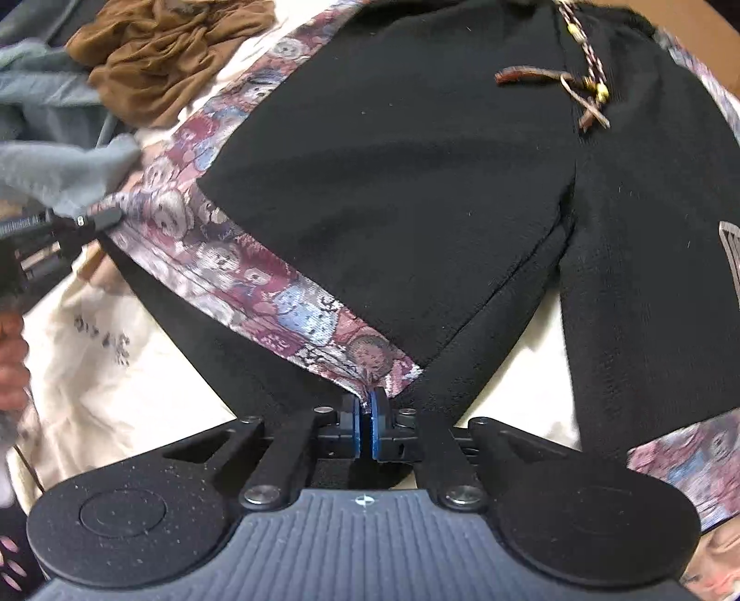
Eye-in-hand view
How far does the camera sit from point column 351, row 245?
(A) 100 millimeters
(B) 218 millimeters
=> (B)
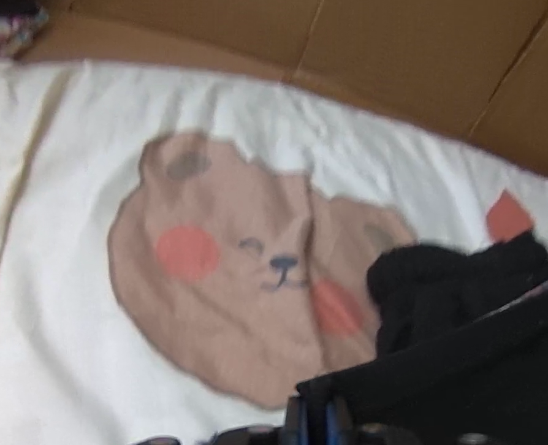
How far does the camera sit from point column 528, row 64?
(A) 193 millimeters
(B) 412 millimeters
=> (B)
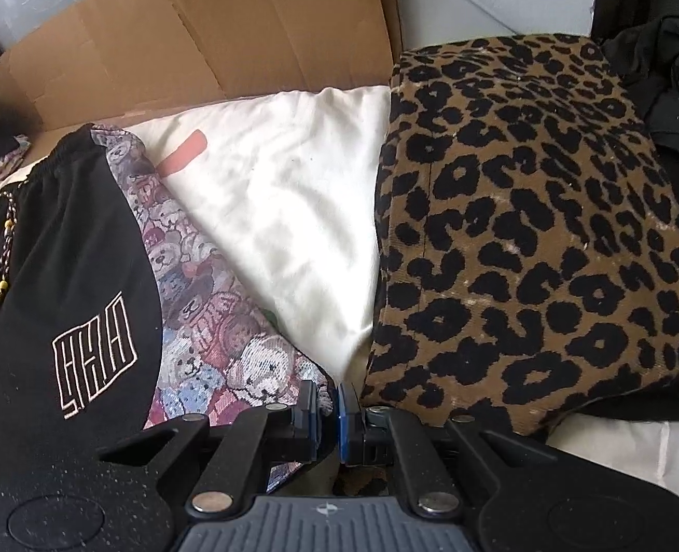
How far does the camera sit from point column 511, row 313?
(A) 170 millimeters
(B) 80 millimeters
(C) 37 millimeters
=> (A)
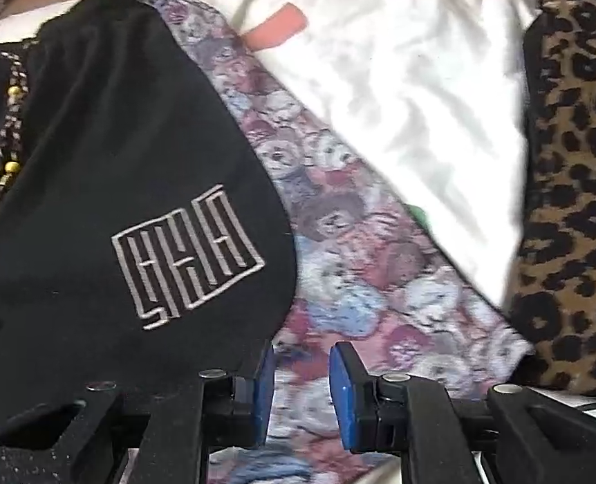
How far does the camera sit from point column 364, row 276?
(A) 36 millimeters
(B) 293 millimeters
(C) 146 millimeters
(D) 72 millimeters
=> (B)
